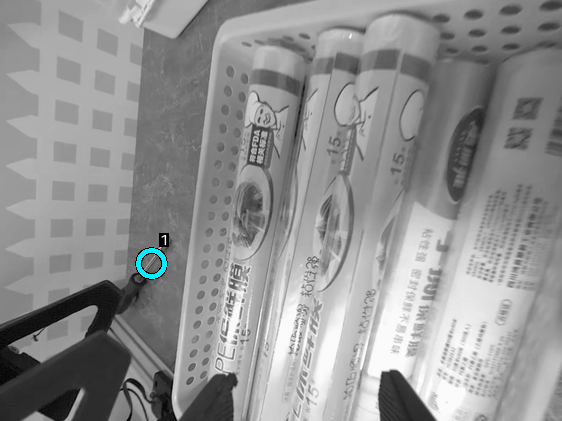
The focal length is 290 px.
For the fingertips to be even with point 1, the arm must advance 335 mm.
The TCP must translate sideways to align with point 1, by 250 mm left.
